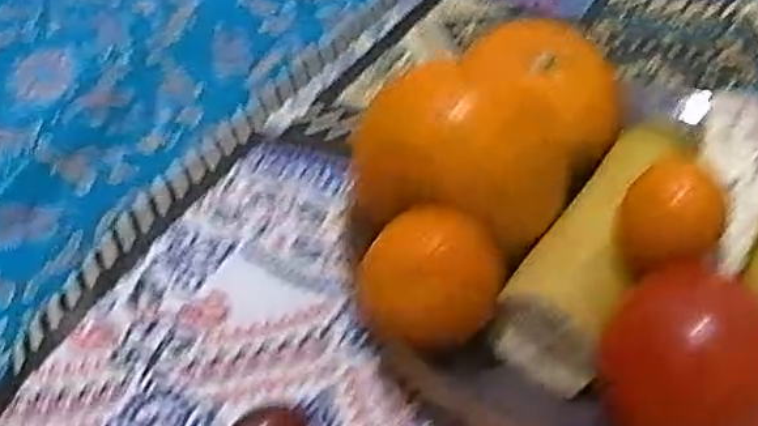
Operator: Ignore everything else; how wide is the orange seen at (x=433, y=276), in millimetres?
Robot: My estimate is 37 mm.
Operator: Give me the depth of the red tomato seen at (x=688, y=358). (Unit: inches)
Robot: Somewhere near 7.0 in.
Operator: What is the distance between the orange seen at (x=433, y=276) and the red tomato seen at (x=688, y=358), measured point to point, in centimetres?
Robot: I get 6.8 cm.
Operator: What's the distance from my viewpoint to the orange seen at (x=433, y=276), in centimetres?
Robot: 20.7 cm from the camera.
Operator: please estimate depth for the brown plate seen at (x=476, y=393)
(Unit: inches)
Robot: Its depth is about 8.5 in.
